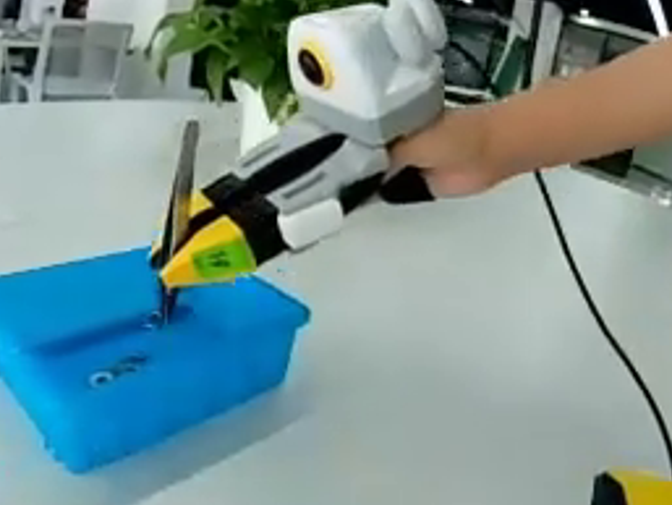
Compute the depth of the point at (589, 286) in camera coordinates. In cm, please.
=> 64.2 cm.
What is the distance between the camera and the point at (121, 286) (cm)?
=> 34.5 cm.
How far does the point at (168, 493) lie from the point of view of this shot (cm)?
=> 23.4 cm.
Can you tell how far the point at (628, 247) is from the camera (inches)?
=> 34.7 in.
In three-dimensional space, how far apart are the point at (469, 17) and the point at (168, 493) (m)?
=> 5.464 m.
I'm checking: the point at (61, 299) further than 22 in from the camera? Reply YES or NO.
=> NO.
